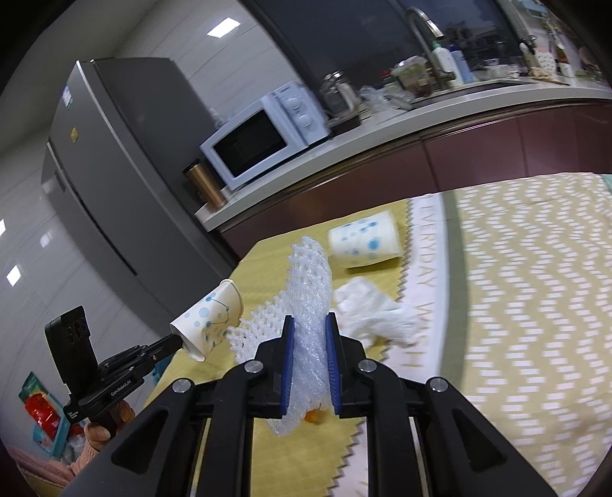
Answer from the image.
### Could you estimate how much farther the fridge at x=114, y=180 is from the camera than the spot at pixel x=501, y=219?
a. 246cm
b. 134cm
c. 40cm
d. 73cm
c.

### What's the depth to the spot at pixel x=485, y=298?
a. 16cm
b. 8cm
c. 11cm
a.

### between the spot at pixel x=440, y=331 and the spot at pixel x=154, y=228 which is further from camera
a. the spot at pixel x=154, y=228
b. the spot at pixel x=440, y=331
a.

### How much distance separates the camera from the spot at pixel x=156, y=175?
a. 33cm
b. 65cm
b.

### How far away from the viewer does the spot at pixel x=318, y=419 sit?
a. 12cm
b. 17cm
b.

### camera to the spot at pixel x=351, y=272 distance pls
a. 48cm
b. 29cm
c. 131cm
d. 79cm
b.

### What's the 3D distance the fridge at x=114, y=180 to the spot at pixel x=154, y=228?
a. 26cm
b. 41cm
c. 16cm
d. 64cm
a.

